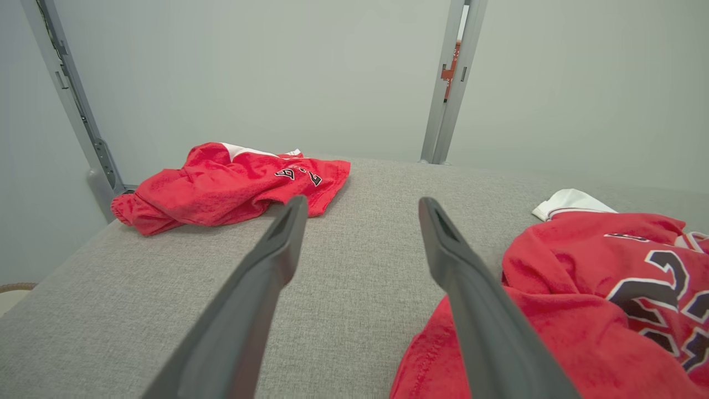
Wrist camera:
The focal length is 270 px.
Taking depth into account, the red jersey near (581, 287) and the spot at (299, 328) are 20.6 cm apart.
The distance of the spot at (227, 207) from the grey cushion near (359, 321) is about 17.3 cm.
The spot at (466, 159) and the spot at (302, 13) are 57.6 cm apart.
The z-distance from the camera to the red jersey near (581, 287) is 18.6 cm.
